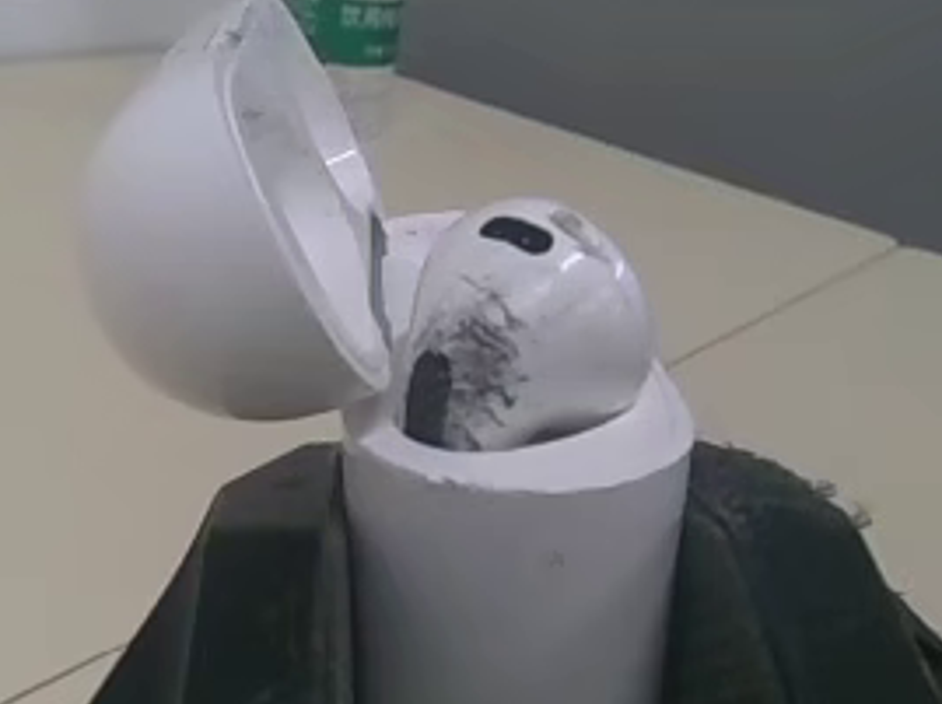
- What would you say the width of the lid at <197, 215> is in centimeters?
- About 1.8 cm.
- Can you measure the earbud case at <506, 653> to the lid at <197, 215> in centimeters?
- About 2.9 cm.
